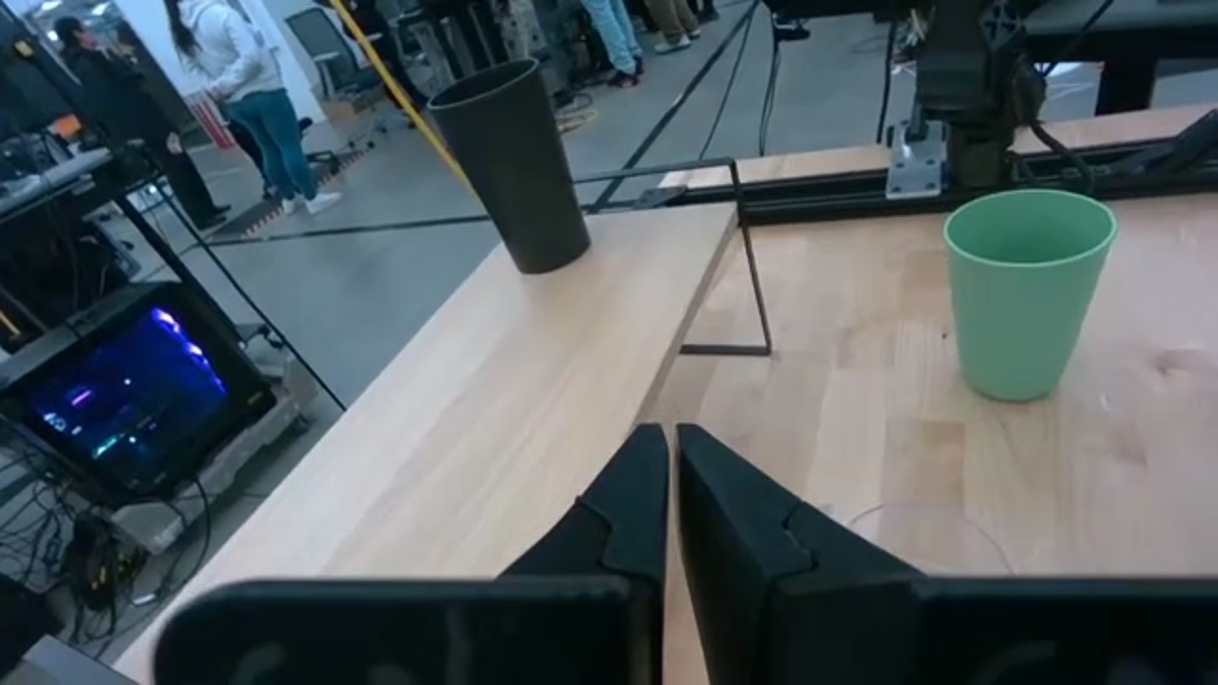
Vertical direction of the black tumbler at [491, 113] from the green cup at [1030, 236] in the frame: up
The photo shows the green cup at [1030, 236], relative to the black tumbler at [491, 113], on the right.
